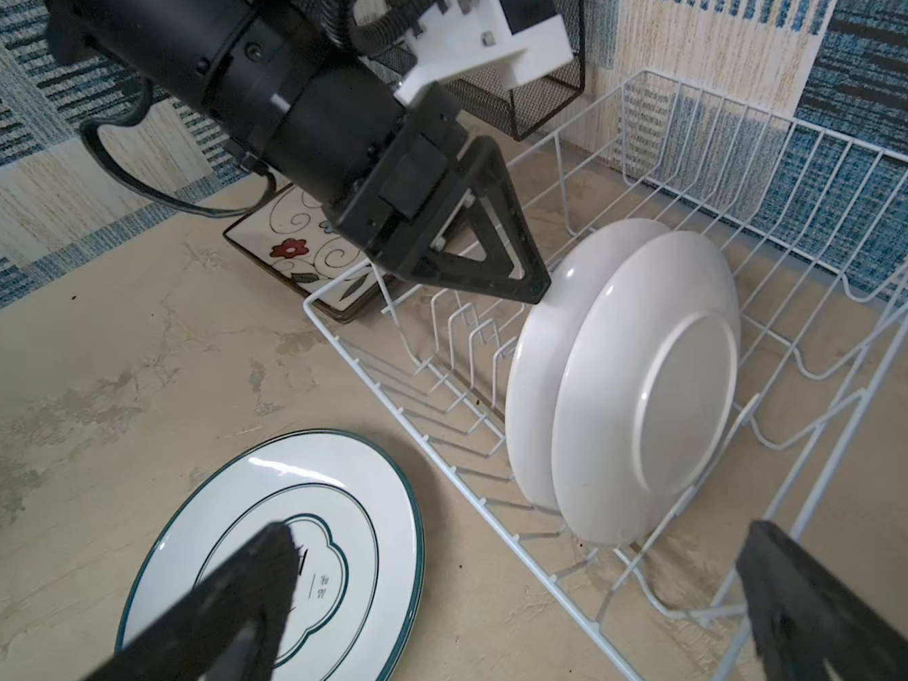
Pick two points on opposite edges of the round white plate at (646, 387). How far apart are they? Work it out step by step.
Real span ≈ 18.6 cm
Edges: (590, 541), (704, 237)
Span in pixels = sqrt((704 - 590)^2 + (541 - 237)^2) = 325 px
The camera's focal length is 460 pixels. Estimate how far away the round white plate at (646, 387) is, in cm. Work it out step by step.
Depth = focal length * real span / span in pixels = 460 * 18.6 / 325 = 26.3 cm
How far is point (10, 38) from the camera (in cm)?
49.7
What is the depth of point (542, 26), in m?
0.211
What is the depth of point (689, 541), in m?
0.333
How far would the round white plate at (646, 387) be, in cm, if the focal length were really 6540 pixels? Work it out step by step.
Depth = focal length * real span / span in pixels = 6540 * 18.6 / 325 = 374.3 cm
